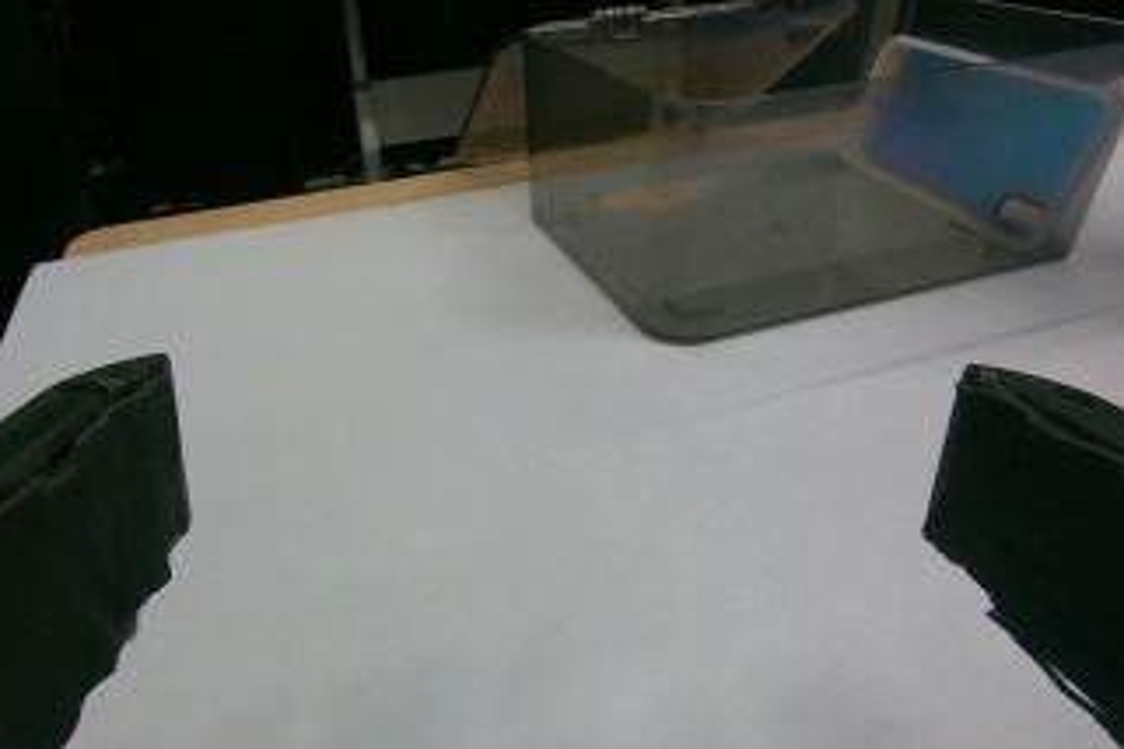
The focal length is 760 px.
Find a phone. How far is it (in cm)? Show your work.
Location: (989, 124)
Endpoints: (959, 221), (1002, 63)
Size in pixels = sqrt((1002 - 959)^2 + (221 - 63)^2) = 164 px
Real size: about 6.3 cm
Distance from the camera = focal length * real size / size in pixels = 760 * 6.3 / 164 = 29.2 cm
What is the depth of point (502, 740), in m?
0.18
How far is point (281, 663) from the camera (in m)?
0.20
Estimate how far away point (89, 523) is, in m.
0.07
